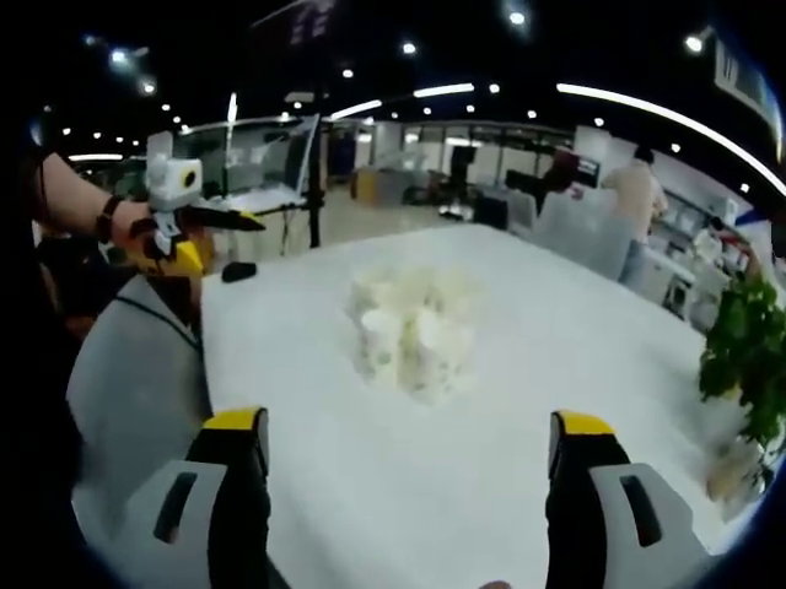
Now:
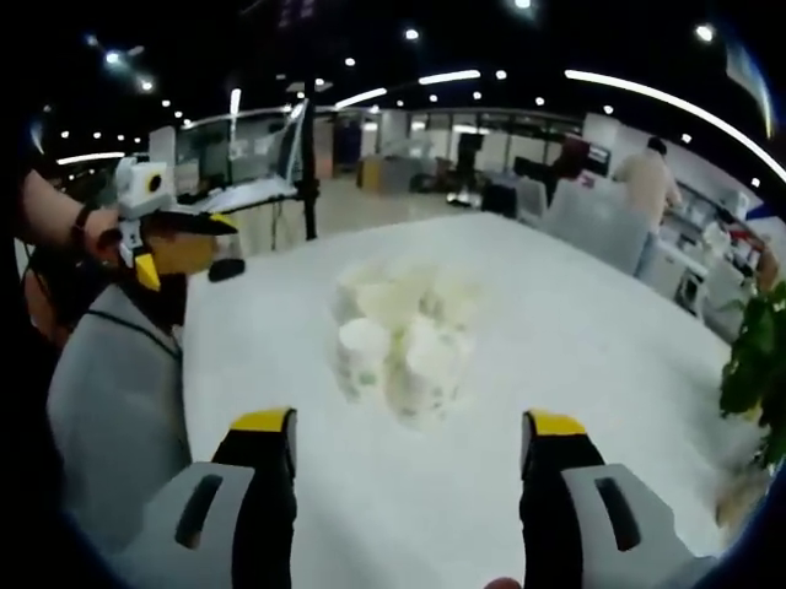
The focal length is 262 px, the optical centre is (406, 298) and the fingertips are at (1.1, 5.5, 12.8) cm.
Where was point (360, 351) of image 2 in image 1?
[379, 333]
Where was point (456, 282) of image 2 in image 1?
[456, 284]
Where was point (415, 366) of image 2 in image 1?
[423, 350]
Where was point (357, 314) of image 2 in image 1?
[373, 306]
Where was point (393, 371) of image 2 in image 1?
[404, 355]
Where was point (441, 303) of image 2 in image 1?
[443, 300]
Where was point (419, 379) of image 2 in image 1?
[427, 362]
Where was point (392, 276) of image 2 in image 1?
[399, 277]
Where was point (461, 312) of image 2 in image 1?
[460, 308]
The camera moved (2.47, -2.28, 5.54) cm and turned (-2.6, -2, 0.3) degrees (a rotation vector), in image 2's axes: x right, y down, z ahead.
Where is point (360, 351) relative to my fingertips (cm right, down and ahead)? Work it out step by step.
In image 1: (379, 333)
Lens distortion: small
Without the rotation = (379, 333) rotated by (2.6, 2, -0.3) degrees = (388, 321)
Shift in y = 321 − 351 = -30 px
Pixels from centre = 321 − 298 = 23 px
Depth = (focal length × move down − pixels from centre × move ahead) ÷ shift = (262 × (-2.28) − 23 × 5.54) ÷ (-30) = (-597.36 − 127.42) ÷ (-30) = -724.78 ÷ (-30) = 24.2 cm
Right of the camera = (x − centre x) × depth ÷ focal length = (360 − 406) × 24.2 ÷ 262 = -4.2 cm
Down from the camera = (y − centre y) × depth ÷ focal length = (351 − 298) × 24.2 ÷ 262 = 4.9 cm
Offset = (right, down, depth) − fingertips = (-4.2, 4.9, 24.2) − (1.1, 5.5, 12.8) = (-5.3, -0.6, 11.4) cm
Would the fingertips close on that exact spot? no
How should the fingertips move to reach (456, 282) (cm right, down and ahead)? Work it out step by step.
In image 1: (456, 284)
Lens distortion: too large to triangulate
Depth ≈ 36.1 cm
Right of the camera = (x − centre x) × depth ÷ focal length = (456 − 406) × 36.1 ÷ 262 = 6.9 cm
Down from the camera = (y − centre y) × depth ÷ focal length = (282 − 298) × 36.1 ÷ 262 = -2.2 cm
Offset = (right, down, depth) − fingertips = (6.9, -2.2, 36.1) − (1.1, 5.5, 12.8) = (5.8, -7.7, 23.3) cm
Would the fingertips close on that exact spot? no
